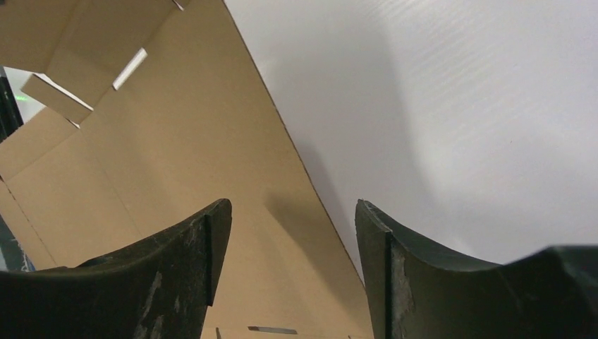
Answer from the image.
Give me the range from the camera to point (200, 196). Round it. Looks like 0.19 metres.
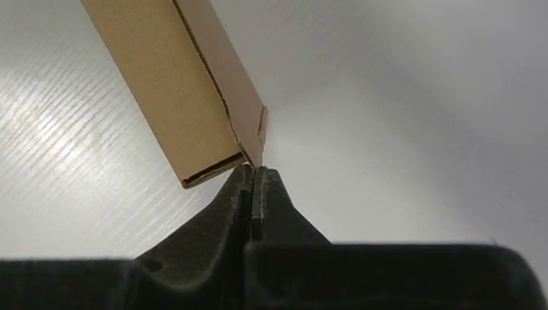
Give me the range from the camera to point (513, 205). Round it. Looks like 0.31 metres.
